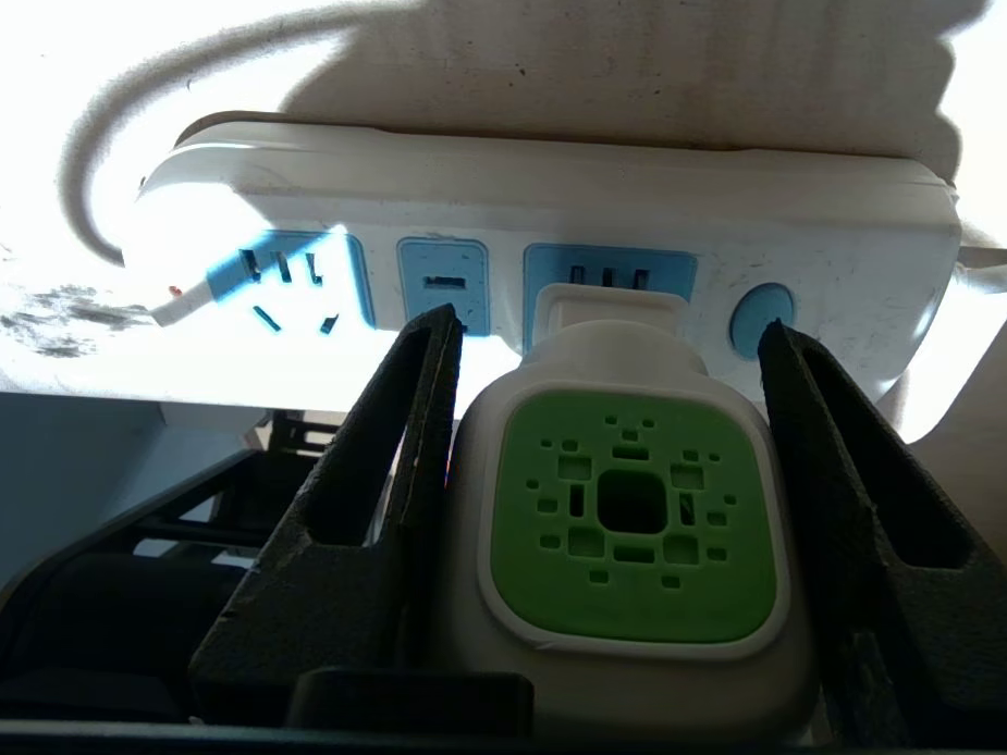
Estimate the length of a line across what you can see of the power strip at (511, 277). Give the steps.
True span ≈ 17.6 cm
Edge pixels: (125, 255), (938, 302)
Span in pixels = √((938 - 125)² + (302 - 255)²) = 814 px
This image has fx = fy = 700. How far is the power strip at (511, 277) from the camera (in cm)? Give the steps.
Depth = focal length × true span / span in pixels = 700 × 17.6 / 814 = 15.1 cm
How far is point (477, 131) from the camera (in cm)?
15.2
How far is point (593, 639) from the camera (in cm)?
7.4
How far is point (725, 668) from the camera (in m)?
0.074
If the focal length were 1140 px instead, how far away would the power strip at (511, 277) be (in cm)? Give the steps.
Depth = focal length × true span / span in pixels = 1140 × 17.6 / 814 = 24.6 cm
